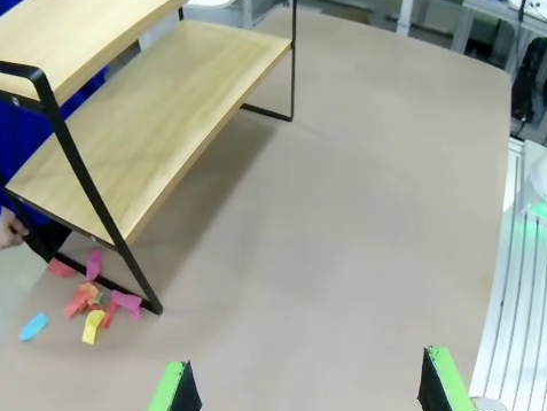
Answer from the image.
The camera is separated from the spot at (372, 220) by 0.60 m.
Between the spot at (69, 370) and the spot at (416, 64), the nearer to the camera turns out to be the spot at (69, 370).
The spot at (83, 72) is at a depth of 0.26 m.
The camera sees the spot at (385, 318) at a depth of 0.51 m.
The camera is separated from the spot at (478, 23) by 2.54 m.
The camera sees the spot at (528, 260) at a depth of 0.71 m.
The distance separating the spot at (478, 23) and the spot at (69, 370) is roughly 3.10 m.
